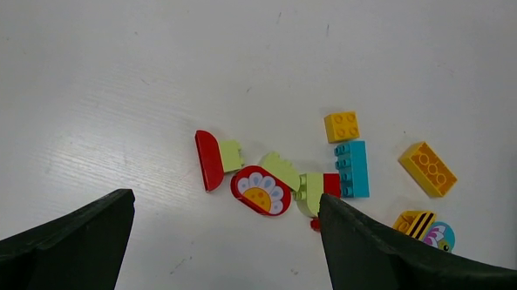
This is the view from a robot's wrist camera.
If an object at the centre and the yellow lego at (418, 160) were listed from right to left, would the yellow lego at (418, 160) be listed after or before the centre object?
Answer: Before
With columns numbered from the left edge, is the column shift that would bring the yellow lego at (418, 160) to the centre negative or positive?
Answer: Negative
